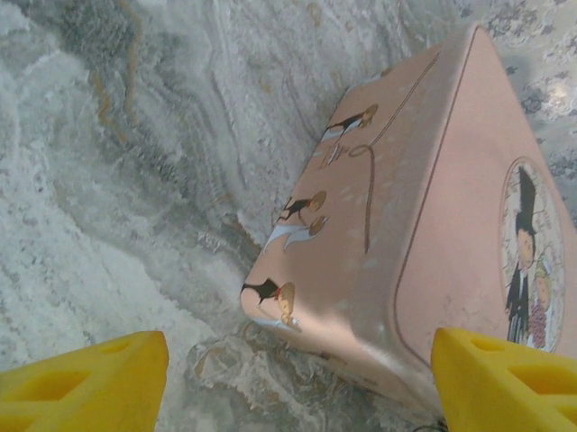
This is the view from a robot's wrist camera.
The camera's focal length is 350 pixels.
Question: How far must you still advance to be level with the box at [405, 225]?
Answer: approx. 41 millimeters

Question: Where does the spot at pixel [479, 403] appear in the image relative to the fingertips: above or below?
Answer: below

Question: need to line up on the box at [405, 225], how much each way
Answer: right 39 millimeters, then up 15 millimeters

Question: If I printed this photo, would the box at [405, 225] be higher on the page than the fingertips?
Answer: yes

